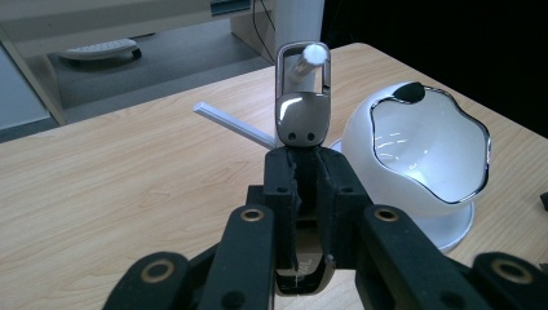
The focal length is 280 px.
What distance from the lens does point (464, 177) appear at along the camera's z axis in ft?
0.875

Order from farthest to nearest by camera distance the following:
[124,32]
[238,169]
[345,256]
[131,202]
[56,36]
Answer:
[124,32] → [56,36] → [238,169] → [131,202] → [345,256]

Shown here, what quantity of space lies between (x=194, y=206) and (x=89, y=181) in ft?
0.419

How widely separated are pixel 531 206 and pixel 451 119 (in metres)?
0.145

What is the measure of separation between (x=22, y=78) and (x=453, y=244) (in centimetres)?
142.2

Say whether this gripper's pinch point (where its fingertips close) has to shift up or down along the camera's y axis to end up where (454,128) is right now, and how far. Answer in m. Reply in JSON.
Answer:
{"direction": "up", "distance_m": 0.035}

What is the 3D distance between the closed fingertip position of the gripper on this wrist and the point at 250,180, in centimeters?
21.6

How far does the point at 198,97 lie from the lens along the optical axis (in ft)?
1.435

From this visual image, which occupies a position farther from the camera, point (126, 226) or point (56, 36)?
point (56, 36)

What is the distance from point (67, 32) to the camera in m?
1.071

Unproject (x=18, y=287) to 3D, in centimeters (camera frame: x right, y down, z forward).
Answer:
(-21.5, 11.1, 23.5)

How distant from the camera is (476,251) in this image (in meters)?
0.274

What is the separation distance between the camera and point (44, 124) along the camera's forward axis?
1.187m

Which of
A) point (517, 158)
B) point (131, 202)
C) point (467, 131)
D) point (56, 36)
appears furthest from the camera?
point (56, 36)

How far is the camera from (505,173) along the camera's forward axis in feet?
1.137

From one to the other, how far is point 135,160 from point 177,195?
81 mm

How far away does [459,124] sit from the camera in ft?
0.929

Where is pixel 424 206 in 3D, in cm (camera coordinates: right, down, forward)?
(12.4, 4.2, 23.0)

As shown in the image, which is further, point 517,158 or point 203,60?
point 203,60

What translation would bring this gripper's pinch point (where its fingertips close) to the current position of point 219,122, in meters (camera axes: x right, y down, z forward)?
(-0.040, -0.026, 0.040)

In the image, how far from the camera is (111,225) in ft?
0.914

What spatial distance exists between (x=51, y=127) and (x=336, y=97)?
4.288 feet

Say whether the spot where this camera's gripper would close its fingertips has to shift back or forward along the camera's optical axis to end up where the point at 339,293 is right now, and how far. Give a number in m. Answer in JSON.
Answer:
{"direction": "forward", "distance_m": 0.128}

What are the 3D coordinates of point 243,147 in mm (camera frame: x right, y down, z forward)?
(-39, -9, 362)

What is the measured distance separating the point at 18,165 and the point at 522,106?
3.120ft

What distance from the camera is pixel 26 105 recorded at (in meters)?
1.107

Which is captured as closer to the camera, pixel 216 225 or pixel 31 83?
pixel 216 225
